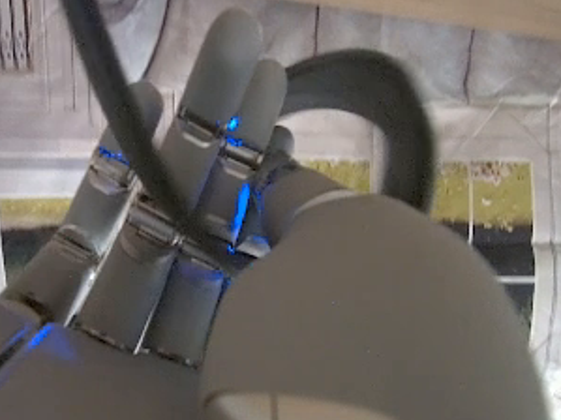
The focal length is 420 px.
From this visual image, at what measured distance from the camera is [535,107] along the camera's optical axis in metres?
0.587

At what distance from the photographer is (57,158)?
424 millimetres

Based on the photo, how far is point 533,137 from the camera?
58.1 cm

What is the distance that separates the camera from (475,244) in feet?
1.772

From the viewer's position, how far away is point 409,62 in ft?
1.780

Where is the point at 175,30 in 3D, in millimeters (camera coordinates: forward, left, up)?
(455, 116, 176)

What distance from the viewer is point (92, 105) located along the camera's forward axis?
433 mm

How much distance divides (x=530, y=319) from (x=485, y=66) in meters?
0.275

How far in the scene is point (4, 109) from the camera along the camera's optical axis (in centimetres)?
40.1

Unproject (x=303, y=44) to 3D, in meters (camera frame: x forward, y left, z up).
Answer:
(0.499, -0.017, 0.166)

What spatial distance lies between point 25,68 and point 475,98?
1.664ft

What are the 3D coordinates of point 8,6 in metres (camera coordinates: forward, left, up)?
(0.395, 0.276, 0.192)

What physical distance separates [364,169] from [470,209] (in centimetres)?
12.6

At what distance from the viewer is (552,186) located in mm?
580

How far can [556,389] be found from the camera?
22.87 inches
